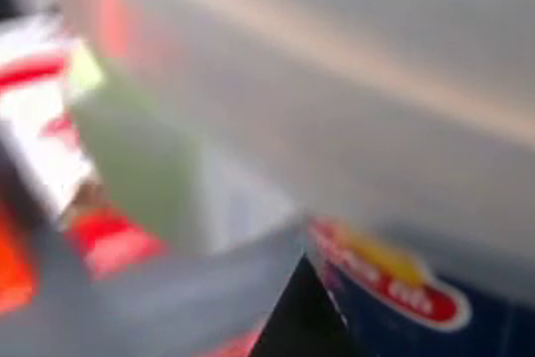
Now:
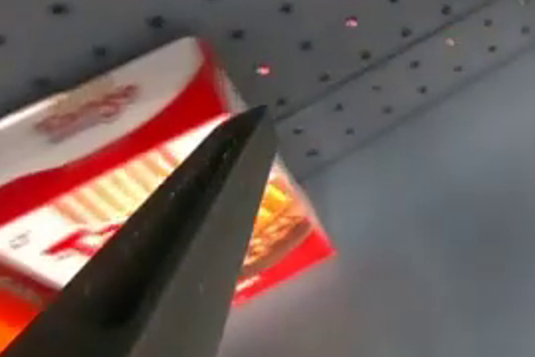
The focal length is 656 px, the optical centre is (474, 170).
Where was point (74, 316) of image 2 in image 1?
on the gripper
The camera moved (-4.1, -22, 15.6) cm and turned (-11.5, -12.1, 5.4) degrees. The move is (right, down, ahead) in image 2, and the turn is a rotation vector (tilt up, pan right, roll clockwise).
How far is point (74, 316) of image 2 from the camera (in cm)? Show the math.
In image 1: it moves with the camera, so can't triangulate
Estimated depth: about 7.7 cm
